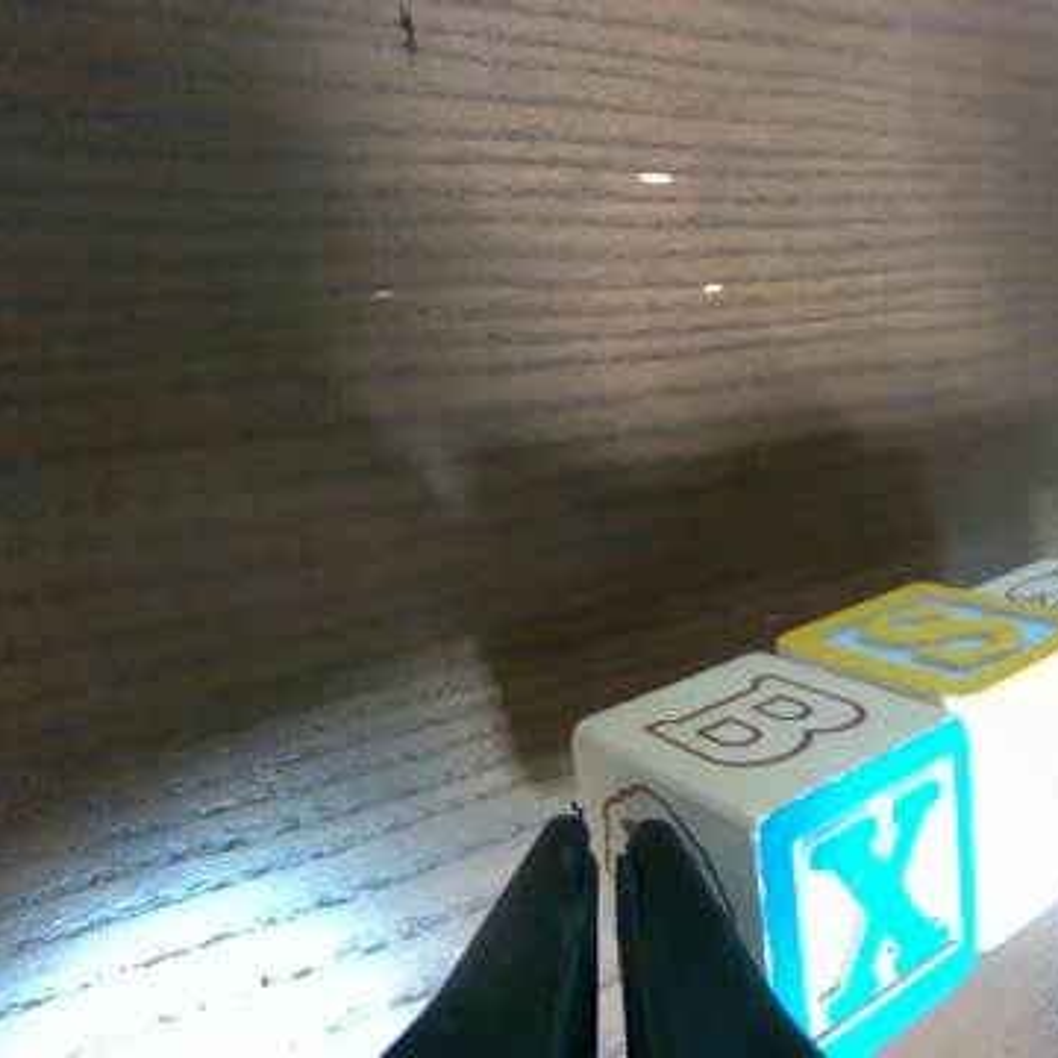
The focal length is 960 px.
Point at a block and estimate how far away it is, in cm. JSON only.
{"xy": [803, 777], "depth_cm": 8.7}
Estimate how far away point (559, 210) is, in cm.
12.7
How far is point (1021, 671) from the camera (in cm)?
10.1
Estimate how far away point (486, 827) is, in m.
0.127
